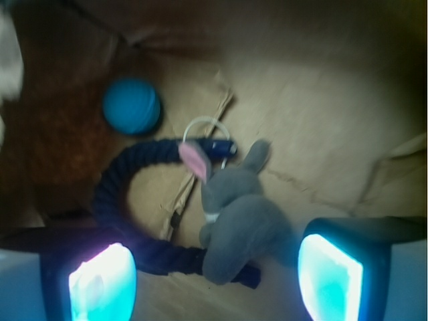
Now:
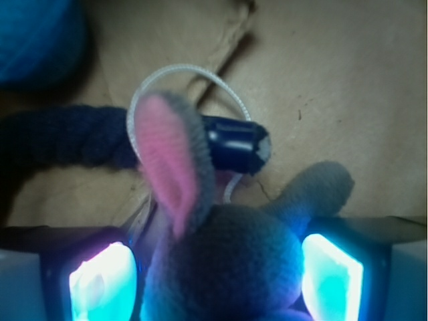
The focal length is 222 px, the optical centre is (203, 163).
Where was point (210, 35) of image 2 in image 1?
[215, 100]
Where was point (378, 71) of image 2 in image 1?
[292, 107]
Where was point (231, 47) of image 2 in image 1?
[223, 108]
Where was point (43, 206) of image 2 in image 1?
[146, 184]
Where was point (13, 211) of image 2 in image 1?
[131, 189]
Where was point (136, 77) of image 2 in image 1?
[184, 122]
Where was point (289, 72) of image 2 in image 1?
[251, 113]
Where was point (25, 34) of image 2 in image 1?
[142, 114]
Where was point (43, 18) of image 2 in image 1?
[147, 106]
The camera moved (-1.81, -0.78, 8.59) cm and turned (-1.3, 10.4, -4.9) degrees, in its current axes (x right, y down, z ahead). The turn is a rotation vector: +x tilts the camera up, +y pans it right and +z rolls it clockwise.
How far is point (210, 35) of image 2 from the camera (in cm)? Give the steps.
Match in image 1: (215, 100)
Lens distortion: small
With the camera's turn undone = (215, 100) rotated by (1.3, -10.4, 4.9) degrees = (180, 94)
Disparity in y = 94 - 35 = 59 px
Pixels from centre = 94 - 163 = -69 px
Depth = (focal length × move down - pixels from centre × move ahead) / disparity = (222 × (-0.78) - (-69) × 8.59) / 59 = (-173.16 - (-592.71)) / 59 = 419.55 / 59 = 7.1 cm
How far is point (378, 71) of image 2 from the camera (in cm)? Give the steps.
Match in image 1: (292, 107)
Lens distortion: too large to triangulate
Depth ≈ 6.1 cm
